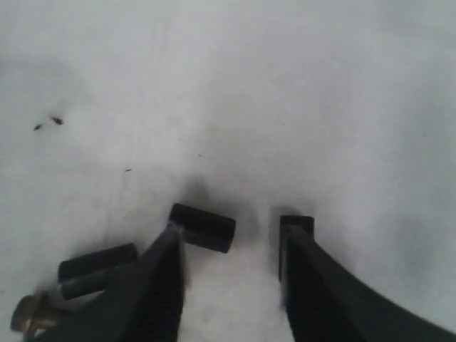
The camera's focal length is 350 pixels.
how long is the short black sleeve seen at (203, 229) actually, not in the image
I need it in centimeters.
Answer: 3.3 centimeters
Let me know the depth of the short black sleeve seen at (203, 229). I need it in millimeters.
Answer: 174 millimeters
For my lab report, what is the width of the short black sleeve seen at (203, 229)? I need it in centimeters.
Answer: 1.8 centimeters
